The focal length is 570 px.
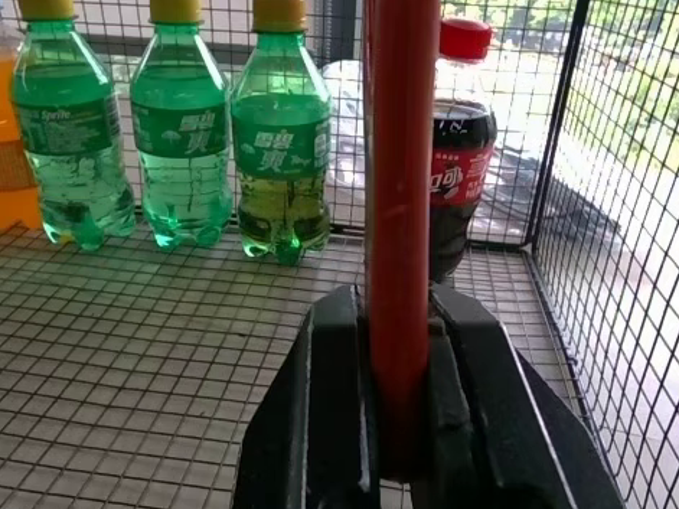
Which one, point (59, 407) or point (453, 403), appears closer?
point (453, 403)

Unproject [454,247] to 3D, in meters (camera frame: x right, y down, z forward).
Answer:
(0.069, -0.005, 0.340)

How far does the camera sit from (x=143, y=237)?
1.311 feet

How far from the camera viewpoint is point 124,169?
1.237 ft

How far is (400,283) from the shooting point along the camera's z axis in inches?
2.58

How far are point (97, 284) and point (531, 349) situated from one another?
25.8 centimetres

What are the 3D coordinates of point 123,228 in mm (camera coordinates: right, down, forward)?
(-148, -18, 385)

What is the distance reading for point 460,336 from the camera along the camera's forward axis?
0.247 ft

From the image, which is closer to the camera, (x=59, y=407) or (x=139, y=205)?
(x=59, y=407)

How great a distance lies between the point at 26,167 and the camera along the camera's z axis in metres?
0.374

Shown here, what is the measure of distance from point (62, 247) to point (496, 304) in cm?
29.0

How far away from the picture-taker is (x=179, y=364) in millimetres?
287

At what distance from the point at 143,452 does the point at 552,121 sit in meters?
0.304

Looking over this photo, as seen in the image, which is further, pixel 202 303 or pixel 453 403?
pixel 202 303

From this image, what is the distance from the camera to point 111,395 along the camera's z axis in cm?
26.6

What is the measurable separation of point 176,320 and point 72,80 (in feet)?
0.519

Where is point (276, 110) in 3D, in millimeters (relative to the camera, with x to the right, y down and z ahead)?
(-36, -83, 326)

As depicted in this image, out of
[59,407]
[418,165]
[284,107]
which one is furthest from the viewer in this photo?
[284,107]

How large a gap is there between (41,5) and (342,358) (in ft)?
1.117

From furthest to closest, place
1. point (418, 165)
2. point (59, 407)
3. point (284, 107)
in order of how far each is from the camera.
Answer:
point (284, 107) → point (59, 407) → point (418, 165)

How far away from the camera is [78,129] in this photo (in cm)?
33.9

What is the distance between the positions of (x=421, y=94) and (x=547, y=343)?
0.917ft

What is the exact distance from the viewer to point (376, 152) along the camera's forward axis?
6.5 centimetres
